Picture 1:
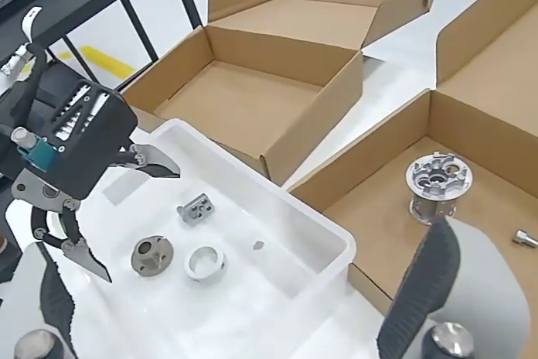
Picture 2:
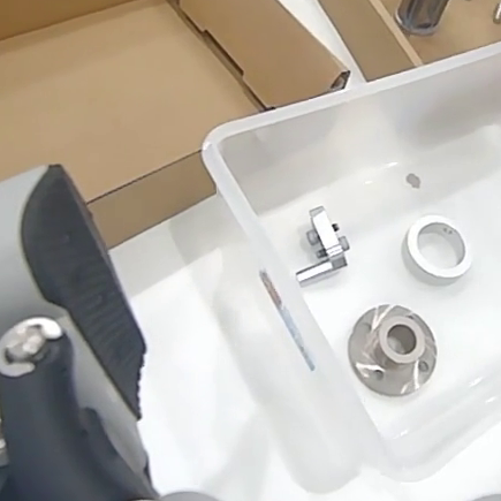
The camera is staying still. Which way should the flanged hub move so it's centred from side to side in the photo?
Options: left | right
left
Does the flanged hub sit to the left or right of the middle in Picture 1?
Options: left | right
left
